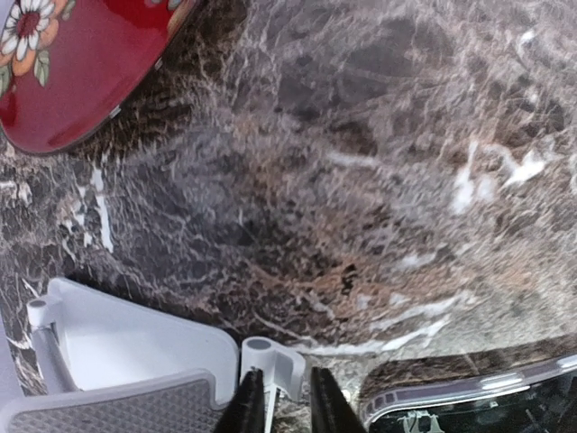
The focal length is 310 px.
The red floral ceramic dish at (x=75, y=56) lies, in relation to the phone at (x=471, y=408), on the left side of it in the image.
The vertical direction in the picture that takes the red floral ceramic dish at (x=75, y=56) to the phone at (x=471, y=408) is down.
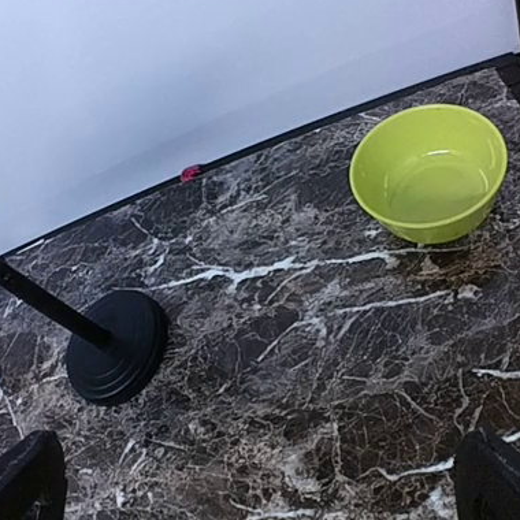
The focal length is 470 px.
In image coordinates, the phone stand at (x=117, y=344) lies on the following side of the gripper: left.
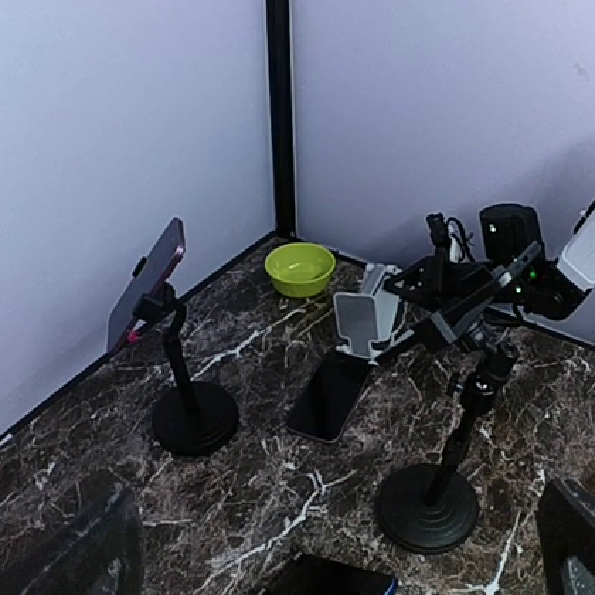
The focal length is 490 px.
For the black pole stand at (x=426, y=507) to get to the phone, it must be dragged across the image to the left.
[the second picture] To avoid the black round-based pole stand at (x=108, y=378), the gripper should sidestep right.
